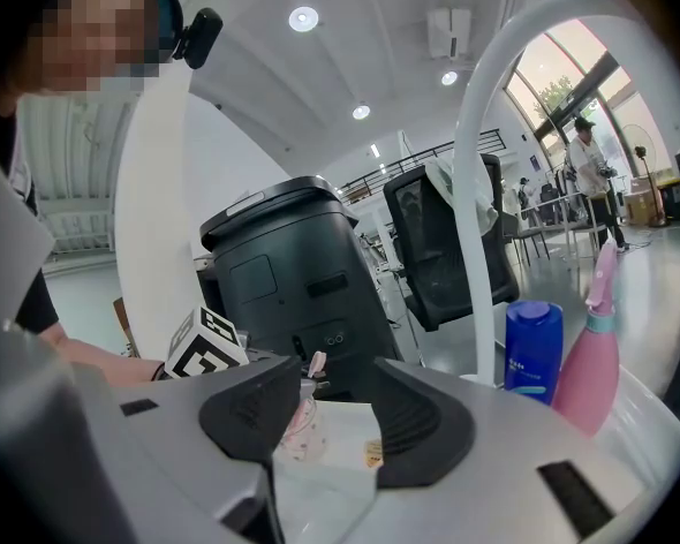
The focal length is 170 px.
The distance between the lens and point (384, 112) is 415.4 centimeters.
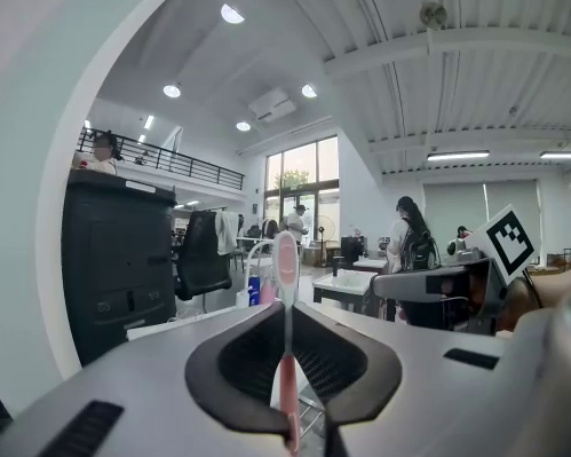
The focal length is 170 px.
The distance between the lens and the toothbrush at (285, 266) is 10.9 centimeters.
